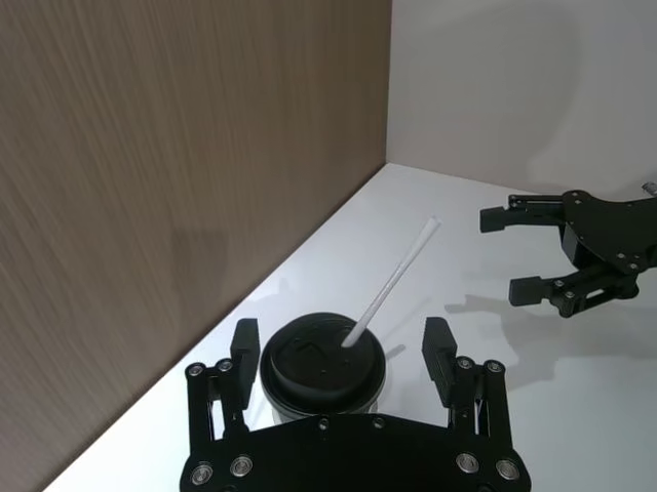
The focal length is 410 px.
From the viewpoint of this photo, the surface at [80, 411] is 32 cm away.
The surface at [283, 406] lies at roughly 26 cm from the camera.
The Euclidean distance from the surface at [589, 439] to the surface at [180, 118] measures 43 cm.
Along the camera's viewing axis, the surface at [589, 439] is 33 cm out.
In this image, the depth of the surface at [180, 118] is roughly 33 cm.
The segment joining the surface at [383, 134] and the surface at [80, 411] has a length of 60 cm.
From where the picture was taken, the surface at [383, 134] is about 73 cm away.
The distance between the lens and the surface at [587, 429] is 34 cm.
